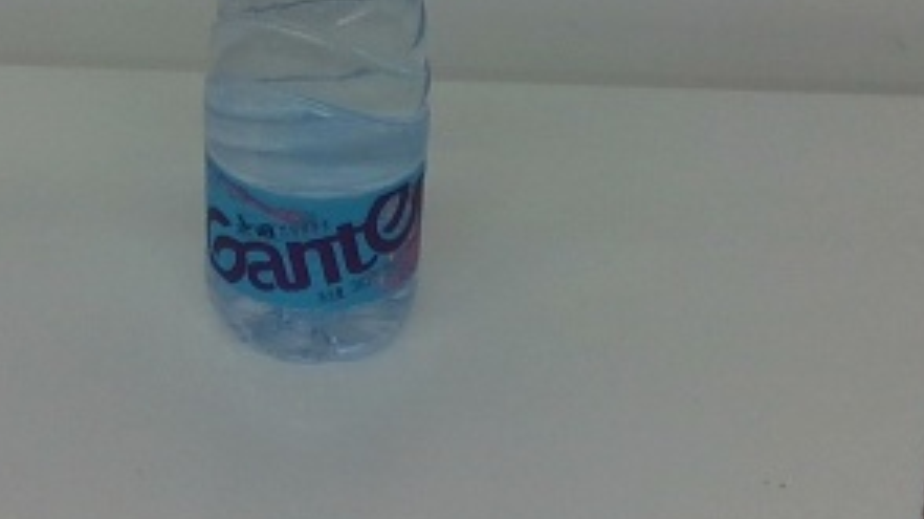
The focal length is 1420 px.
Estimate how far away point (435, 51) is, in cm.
67.2
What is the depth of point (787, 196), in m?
0.550
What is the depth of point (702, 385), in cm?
44.3
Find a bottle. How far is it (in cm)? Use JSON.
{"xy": [322, 61], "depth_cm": 38.8}
